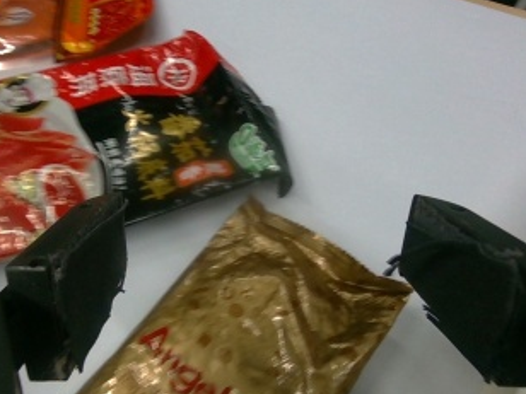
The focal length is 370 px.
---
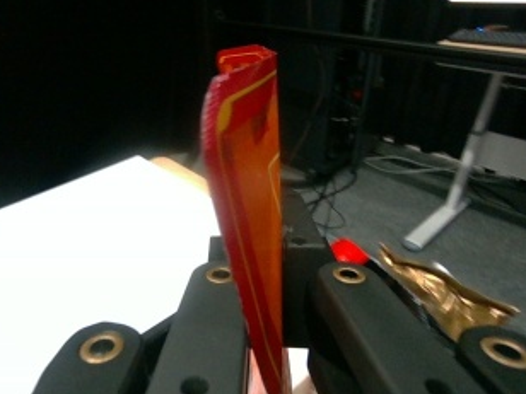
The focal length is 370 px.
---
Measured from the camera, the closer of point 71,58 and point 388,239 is point 71,58.
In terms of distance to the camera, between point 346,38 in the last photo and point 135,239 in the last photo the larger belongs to point 346,38 in the last photo.
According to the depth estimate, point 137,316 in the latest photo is 17.9 inches from the camera.
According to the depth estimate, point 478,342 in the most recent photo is 2.3 inches from the camera.
